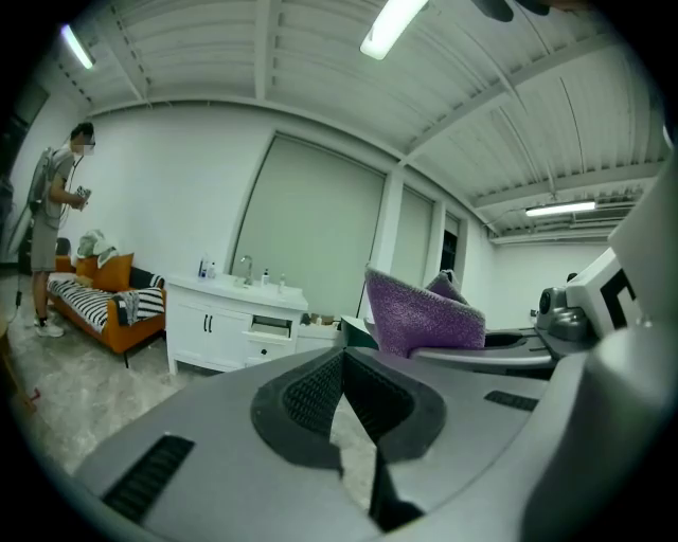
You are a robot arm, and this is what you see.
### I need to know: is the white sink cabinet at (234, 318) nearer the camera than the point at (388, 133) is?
Yes

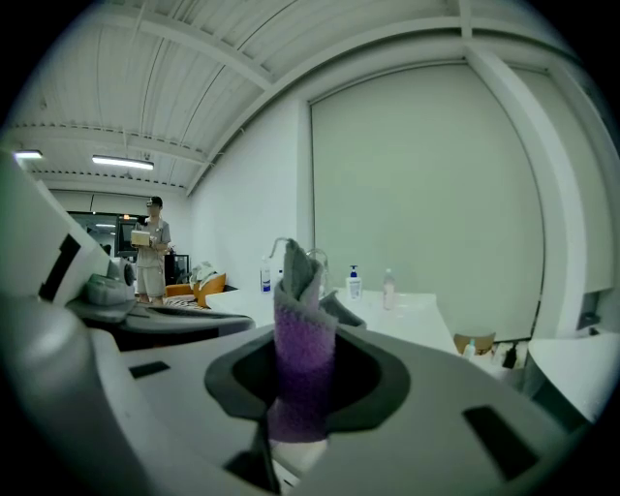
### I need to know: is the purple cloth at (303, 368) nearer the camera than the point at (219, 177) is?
Yes

